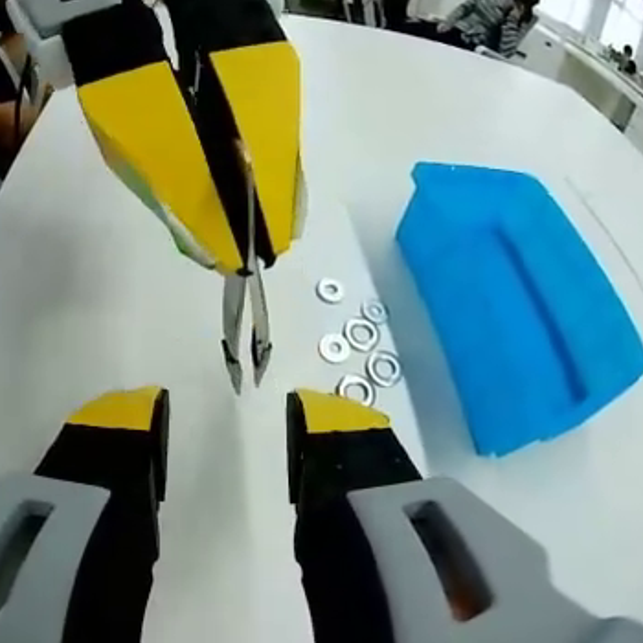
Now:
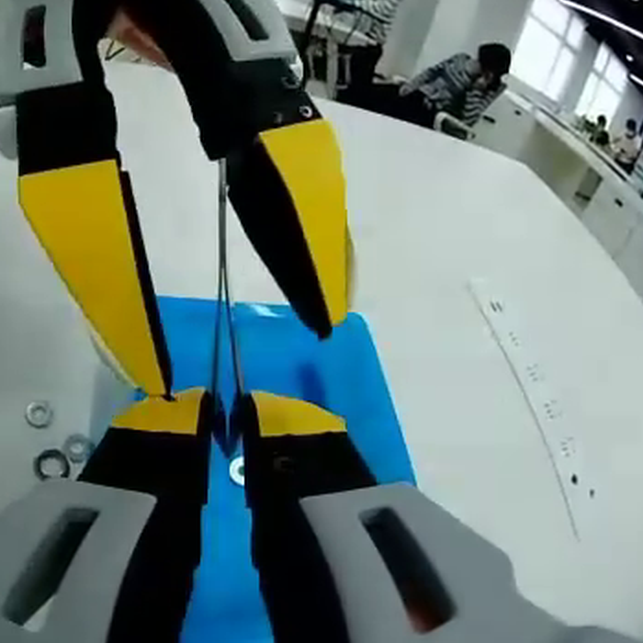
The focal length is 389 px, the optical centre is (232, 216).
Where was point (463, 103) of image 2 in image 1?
[500, 36]
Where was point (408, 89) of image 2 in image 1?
[445, 26]
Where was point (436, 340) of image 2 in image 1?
hidden
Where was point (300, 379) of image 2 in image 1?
[495, 239]
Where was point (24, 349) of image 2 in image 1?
hidden
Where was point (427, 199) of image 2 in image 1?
[513, 114]
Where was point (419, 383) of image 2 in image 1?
hidden
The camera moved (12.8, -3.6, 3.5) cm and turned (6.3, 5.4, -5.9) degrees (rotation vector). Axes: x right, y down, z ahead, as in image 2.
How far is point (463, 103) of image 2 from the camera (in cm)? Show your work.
In image 1: (500, 36)
Lens distortion: too large to triangulate
Depth ≈ 175.3 cm
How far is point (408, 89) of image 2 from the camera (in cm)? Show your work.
In image 1: (445, 26)
Lens distortion: too large to triangulate
Depth ≈ 196.7 cm
